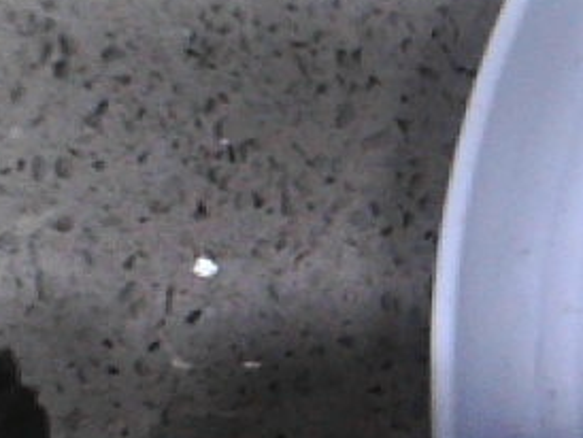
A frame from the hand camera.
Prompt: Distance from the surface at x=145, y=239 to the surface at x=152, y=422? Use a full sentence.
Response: The direct distance between the surface at x=152, y=422 and the surface at x=145, y=239 works out to 2.5 cm.

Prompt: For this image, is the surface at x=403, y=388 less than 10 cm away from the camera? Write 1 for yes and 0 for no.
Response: 0

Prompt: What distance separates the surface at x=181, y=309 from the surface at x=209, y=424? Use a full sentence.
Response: The distance of the surface at x=181, y=309 from the surface at x=209, y=424 is about 1.6 cm.

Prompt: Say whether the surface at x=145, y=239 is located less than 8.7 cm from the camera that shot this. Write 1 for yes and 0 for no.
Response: 0

